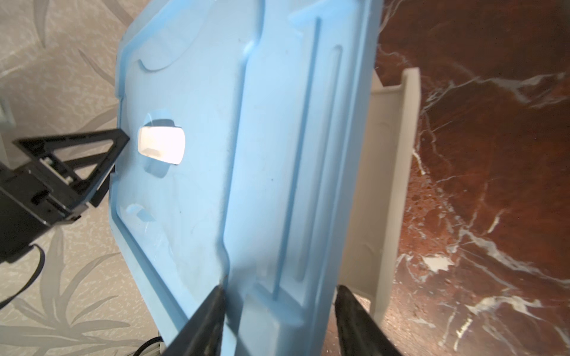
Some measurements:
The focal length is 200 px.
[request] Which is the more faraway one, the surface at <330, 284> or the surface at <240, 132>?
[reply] The surface at <240, 132>, I'd say.
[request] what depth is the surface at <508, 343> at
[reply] 16 cm or so.
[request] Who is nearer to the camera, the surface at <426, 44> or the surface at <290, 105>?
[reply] the surface at <290, 105>
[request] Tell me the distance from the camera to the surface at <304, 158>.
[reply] The depth is 7 cm.
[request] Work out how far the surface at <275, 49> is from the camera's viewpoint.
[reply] The depth is 8 cm.
